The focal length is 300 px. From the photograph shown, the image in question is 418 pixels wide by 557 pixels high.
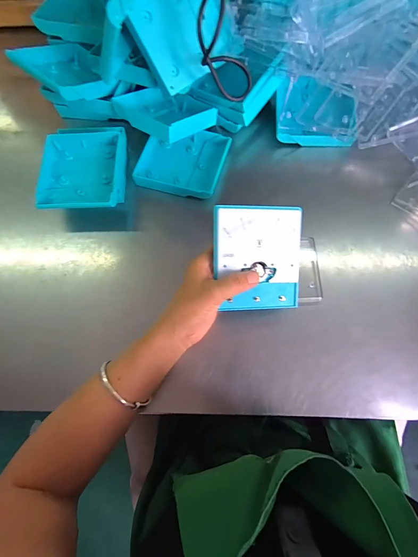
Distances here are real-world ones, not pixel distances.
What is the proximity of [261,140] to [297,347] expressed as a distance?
12.75 inches

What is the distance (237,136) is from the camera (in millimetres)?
474

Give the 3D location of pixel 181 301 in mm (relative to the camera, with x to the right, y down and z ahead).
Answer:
(-28, 23, 306)

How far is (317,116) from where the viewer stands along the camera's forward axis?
443 millimetres

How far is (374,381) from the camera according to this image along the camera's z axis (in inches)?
13.77

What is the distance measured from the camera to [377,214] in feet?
1.337

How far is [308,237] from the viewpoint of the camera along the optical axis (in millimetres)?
399

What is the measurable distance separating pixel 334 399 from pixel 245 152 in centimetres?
37.6

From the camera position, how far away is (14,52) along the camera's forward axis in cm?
39.4

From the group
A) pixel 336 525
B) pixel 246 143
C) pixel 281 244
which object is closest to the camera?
pixel 336 525

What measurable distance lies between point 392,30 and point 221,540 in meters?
0.542

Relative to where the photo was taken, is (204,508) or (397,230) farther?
(397,230)

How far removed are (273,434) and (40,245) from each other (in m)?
0.410

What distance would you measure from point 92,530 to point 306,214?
107.5 centimetres

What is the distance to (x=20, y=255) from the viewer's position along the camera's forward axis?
0.399 meters

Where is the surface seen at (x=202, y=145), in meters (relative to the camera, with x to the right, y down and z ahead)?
(-0.010, -0.200, 0.445)

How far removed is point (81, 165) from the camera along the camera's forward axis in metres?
0.417

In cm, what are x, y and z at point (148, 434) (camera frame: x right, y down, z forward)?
(-10.3, 26.5, 50.3)

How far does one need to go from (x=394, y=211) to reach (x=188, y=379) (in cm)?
35.6

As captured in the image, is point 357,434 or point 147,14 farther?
point 357,434

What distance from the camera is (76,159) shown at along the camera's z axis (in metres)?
0.418

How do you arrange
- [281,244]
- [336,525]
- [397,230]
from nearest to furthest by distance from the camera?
1. [336,525]
2. [281,244]
3. [397,230]
